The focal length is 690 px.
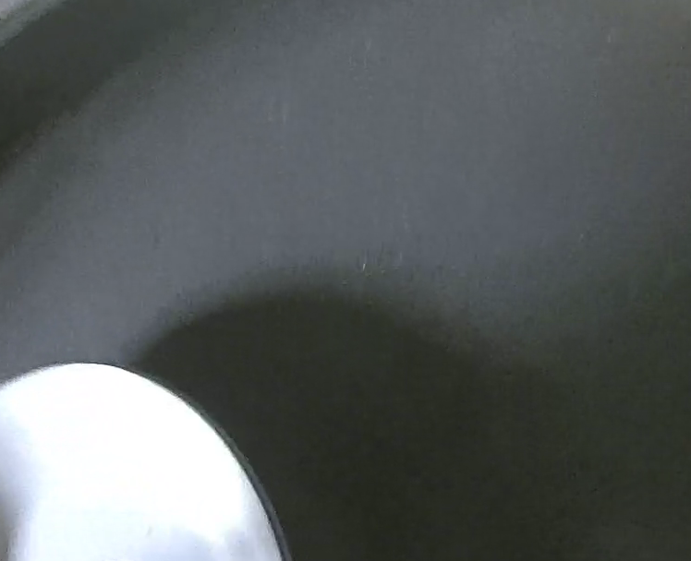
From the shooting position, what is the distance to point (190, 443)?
0.163 metres

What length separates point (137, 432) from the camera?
0.172 m

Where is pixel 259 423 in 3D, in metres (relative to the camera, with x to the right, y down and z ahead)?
(-0.025, 0.041, 0.194)

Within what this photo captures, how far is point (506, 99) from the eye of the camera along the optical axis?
0.208 m

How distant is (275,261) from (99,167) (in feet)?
0.340

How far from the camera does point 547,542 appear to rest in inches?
5.95

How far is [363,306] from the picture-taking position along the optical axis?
0.646 ft

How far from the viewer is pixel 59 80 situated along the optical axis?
295 mm

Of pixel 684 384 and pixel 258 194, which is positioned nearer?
pixel 684 384

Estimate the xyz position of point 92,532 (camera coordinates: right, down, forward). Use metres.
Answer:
(-0.072, 0.071, 0.176)

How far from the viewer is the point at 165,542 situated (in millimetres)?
169

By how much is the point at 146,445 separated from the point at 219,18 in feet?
0.614

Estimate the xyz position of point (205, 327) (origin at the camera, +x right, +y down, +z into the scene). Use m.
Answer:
(-0.044, 0.014, 0.215)

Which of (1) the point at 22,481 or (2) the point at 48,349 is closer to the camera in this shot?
(1) the point at 22,481

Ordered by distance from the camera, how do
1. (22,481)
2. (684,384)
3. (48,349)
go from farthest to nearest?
(48,349), (22,481), (684,384)

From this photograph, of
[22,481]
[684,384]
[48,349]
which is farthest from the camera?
[48,349]

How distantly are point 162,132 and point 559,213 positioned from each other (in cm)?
15.5

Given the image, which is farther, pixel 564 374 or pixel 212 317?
pixel 212 317

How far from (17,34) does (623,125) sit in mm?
244

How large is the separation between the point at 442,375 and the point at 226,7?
0.616ft

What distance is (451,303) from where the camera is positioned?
0.187 metres

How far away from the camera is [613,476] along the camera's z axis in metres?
0.152

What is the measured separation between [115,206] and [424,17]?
0.135 meters
